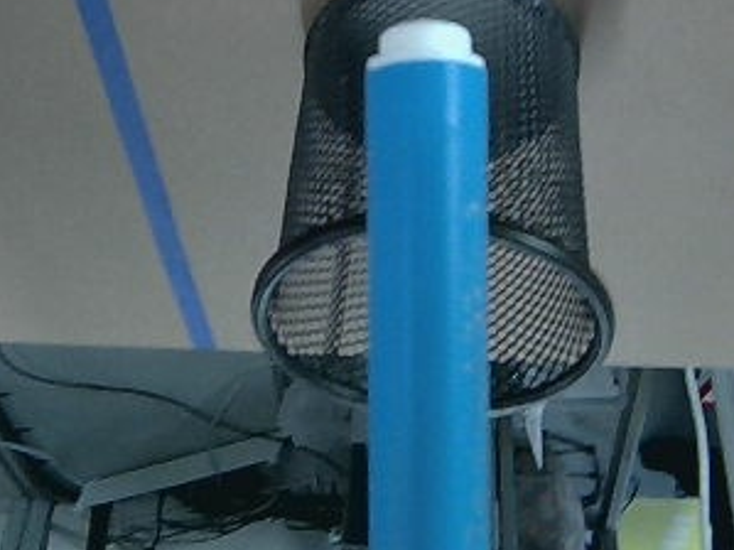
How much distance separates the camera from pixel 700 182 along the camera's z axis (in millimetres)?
391

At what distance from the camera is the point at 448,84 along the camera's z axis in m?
0.124

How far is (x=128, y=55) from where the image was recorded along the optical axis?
34.4 centimetres

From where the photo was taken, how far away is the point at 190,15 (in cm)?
32.6

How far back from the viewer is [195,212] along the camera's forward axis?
417 millimetres

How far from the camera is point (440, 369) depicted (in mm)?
121

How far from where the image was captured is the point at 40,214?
16.78 inches

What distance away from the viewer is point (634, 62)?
339mm
